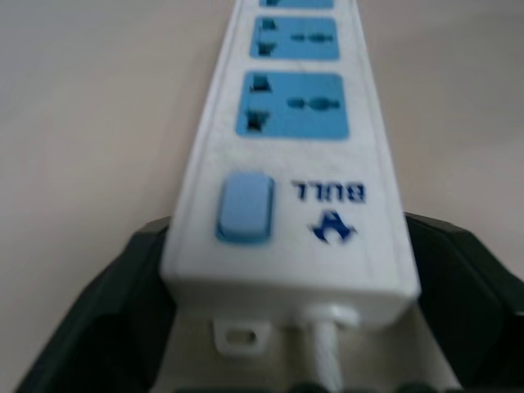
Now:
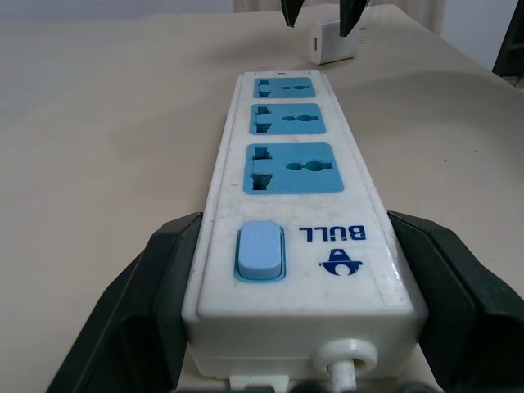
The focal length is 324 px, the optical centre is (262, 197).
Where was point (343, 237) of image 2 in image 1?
moved
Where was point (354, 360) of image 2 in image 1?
on the gripper
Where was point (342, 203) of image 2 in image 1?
moved
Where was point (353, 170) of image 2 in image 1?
moved
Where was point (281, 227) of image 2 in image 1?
moved
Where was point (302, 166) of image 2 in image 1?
moved
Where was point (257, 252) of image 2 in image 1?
moved
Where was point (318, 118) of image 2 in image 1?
moved
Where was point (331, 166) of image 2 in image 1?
moved
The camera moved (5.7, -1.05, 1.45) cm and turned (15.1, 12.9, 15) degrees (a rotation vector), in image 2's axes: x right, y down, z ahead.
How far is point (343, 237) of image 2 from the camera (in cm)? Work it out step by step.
Match in image 1: it moved, so can't triangulate
Estimated depth ≈ 8.8 cm
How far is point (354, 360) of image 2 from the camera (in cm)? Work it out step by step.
Match in image 1: it moves with the camera, so can't triangulate
Estimated depth ≈ 7.9 cm
